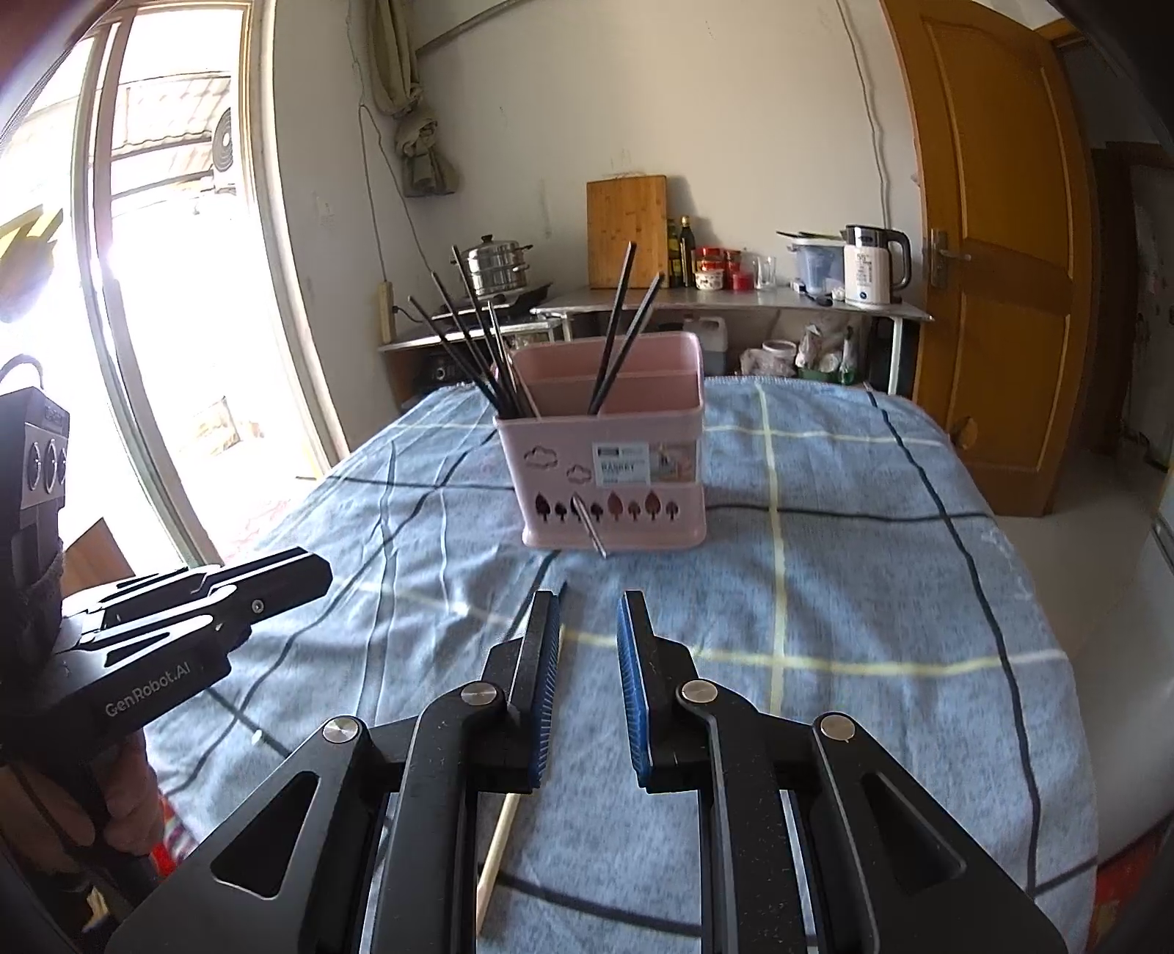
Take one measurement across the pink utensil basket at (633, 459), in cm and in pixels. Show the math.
True size ≈ 13.8 cm
Opposite edges: (504, 448), (702, 439)
Apparent size = √((702 − 504)² + (448 − 439)²) = 198 px
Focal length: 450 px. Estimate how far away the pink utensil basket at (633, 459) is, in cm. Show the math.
Distance from the camera = focal length × true size ÷ apparent size = 450 × 13.8 ÷ 198 = 31.4 cm
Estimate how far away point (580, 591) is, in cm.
30.7
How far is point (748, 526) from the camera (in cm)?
33.9
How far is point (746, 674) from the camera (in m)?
0.228
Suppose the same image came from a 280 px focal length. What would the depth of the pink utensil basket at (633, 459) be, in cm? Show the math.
Distance from the camera = focal length × true size ÷ apparent size = 280 × 13.8 ÷ 198 = 19.5 cm
